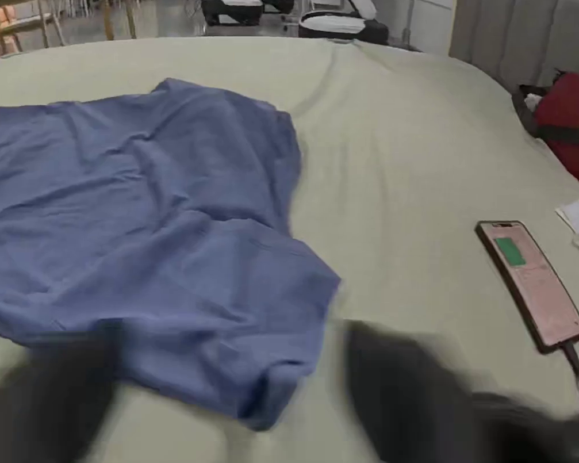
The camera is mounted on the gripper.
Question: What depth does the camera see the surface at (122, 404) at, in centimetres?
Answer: About 17.8 centimetres.

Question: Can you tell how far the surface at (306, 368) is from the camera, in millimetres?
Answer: Maybe 204 millimetres.

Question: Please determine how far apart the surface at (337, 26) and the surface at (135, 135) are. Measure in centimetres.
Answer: Around 227.0 centimetres.

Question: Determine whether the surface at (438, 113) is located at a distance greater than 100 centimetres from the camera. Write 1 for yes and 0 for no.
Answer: 0

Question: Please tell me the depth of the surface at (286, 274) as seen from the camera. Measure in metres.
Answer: Somewhere near 0.249 metres.

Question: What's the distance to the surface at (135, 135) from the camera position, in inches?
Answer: Depth: 15.0 inches.

